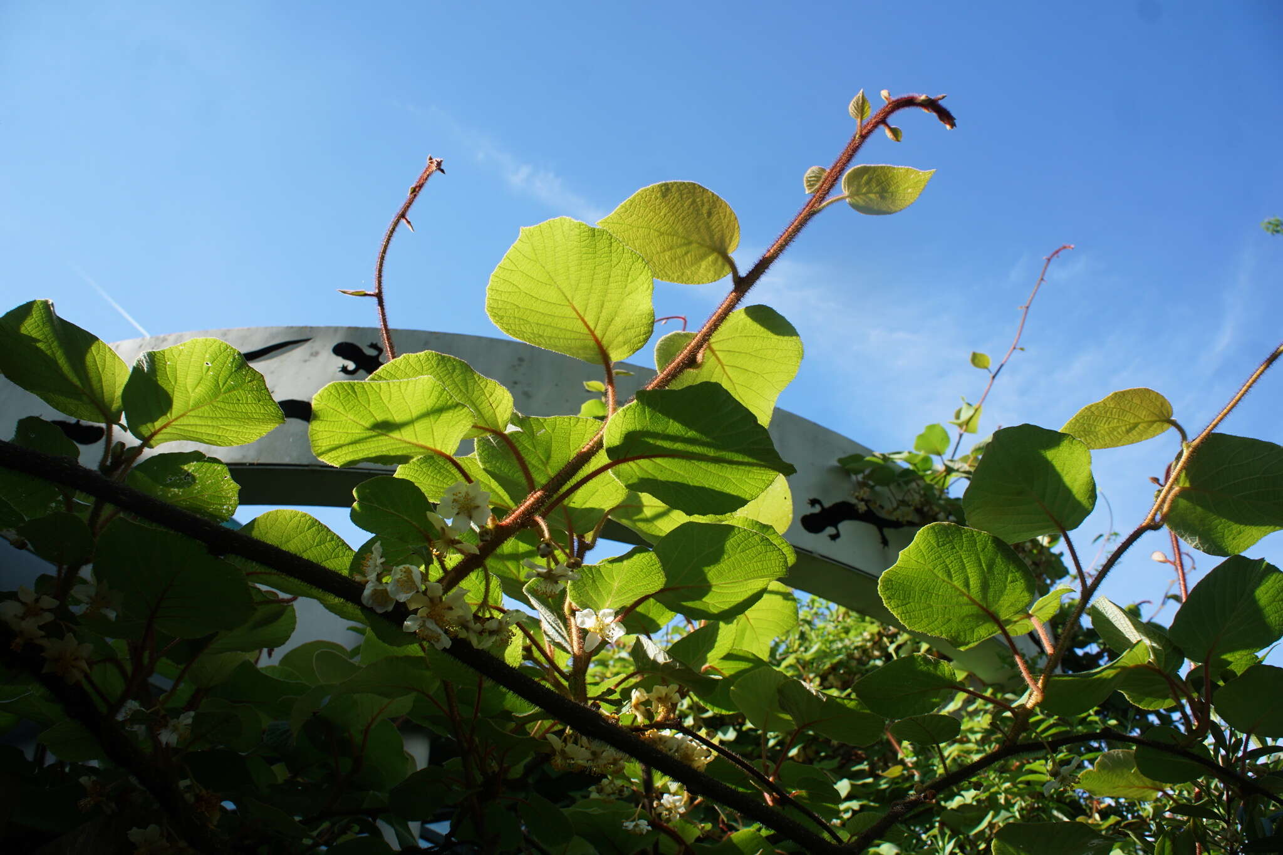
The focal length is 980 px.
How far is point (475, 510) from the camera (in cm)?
64.3
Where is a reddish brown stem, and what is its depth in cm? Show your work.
Location: (389, 242)
Opposite edges: (384, 350), (430, 155)
Size in pixels = √((430 − 384)² + (350 − 155)²) = 200 px
Physical size ≈ 16.3 cm
Depth = focal length × physical size / size in pixels = 980 × 16.3 / 200 = 79.9 cm
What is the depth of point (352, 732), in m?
0.76
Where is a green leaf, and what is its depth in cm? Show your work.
Location: (693, 449)
Opposite edges: (606, 430), (794, 471)
Size in pixels = √((794 − 606)² + (471 − 430)²) = 192 px
Physical size ≈ 12.4 cm
Depth = focal length × physical size / size in pixels = 980 × 12.4 / 192 = 63.3 cm
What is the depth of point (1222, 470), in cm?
75.4
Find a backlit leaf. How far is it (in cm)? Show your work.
Location: (198, 396)
Opposite edges: (124, 390), (280, 408)
Size in pixels = √((280 − 124)² + (408 − 390)²) = 157 px
Physical size ≈ 11.1 cm
Depth = focal length × physical size / size in pixels = 980 × 11.1 / 157 = 69.3 cm
